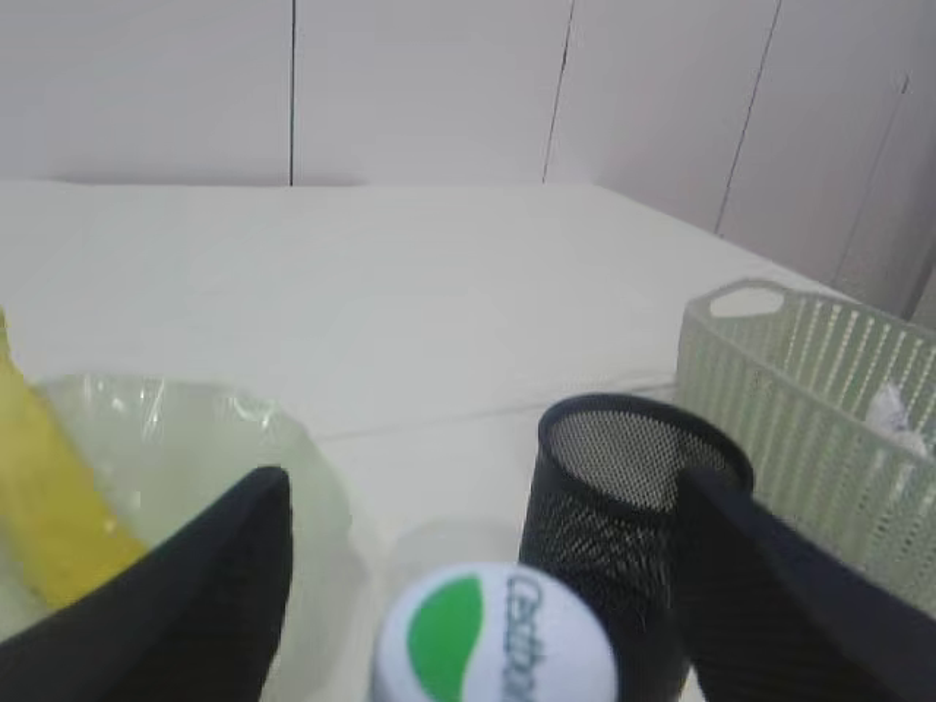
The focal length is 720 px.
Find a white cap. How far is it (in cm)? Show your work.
Position in the image: (483, 632)
Edges: (380, 632), (603, 632)
Apparent size = 603 - 380 = 223 px
Real size: about 2.8 cm
Depth = focal length * real size / apparent size = 720 * 2.8 / 223 = 9.0 cm
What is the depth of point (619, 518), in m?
0.253
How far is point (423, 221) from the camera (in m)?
0.846
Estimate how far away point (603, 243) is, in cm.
86.1
